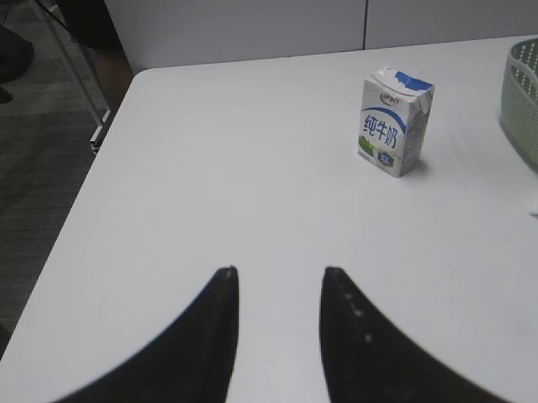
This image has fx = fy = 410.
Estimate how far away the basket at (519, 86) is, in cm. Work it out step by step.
Real size ≈ 13.6 cm
Edge pixels: (519, 43), (519, 154)
Size in pixels = 154 - 43 = 111 px
Distance = focal length * real size / size in pixels = 410 * 13.6 / 111 = 50.2 cm
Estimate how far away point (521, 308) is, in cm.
37.0
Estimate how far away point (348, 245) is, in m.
0.435
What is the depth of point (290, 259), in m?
0.429
